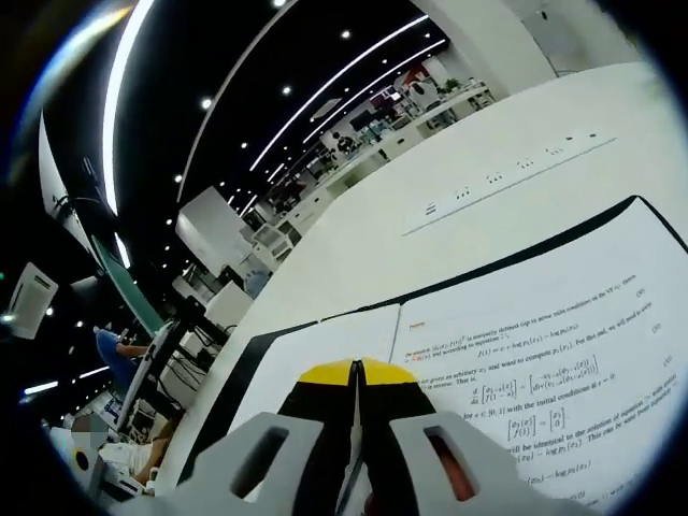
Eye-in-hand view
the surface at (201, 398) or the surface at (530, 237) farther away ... surface at (201, 398)
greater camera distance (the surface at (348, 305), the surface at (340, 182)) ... surface at (340, 182)
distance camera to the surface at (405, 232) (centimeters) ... 27.9
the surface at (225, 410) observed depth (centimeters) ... 22.6
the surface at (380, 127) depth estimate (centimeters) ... 484.4
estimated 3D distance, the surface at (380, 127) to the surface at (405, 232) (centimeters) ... 566.2
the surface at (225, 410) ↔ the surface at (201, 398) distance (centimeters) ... 16.5
